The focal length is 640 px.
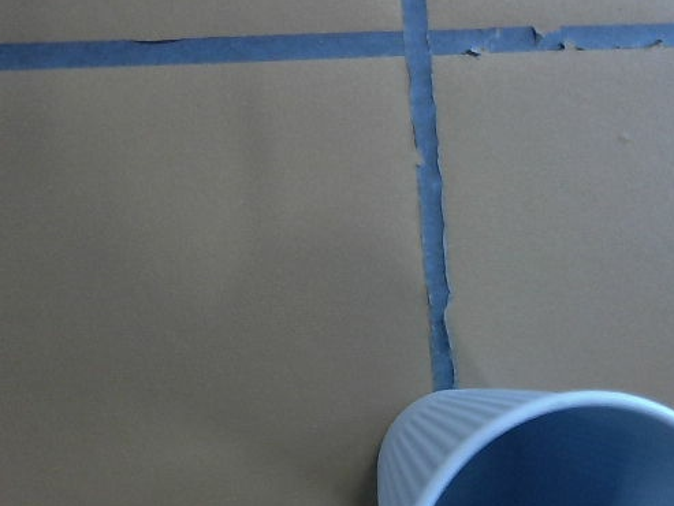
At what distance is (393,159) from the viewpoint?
0.784 feet

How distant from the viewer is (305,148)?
0.237 metres

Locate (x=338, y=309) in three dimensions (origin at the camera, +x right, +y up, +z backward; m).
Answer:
(0.001, -0.021, -0.234)

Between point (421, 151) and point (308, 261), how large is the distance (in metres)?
0.060

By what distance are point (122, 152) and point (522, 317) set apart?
0.523 feet

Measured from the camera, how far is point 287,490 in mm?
229

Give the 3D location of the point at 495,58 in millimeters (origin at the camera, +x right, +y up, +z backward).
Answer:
(62, 76, -244)

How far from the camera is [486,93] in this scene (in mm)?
243

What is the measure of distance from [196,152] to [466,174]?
0.101 meters

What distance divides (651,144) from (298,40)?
0.472 ft

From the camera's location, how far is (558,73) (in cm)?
24.5

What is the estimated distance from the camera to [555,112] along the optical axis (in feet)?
0.801

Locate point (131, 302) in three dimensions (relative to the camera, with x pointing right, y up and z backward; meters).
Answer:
(-0.072, -0.018, -0.229)

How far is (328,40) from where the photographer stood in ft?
0.788

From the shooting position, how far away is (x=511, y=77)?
0.800 ft

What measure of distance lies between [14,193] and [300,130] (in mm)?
103

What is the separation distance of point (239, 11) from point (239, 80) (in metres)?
0.026

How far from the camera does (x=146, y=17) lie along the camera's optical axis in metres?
0.236
